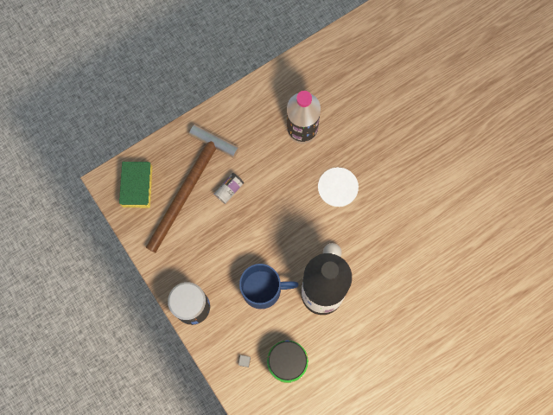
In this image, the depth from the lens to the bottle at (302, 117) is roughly 1.64 meters.
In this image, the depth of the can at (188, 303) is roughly 1.59 meters.
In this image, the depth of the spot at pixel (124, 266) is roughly 2.41 meters.
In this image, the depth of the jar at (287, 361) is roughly 1.57 meters.
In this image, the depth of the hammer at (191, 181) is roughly 1.73 meters.
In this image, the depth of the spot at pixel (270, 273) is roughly 1.70 meters.
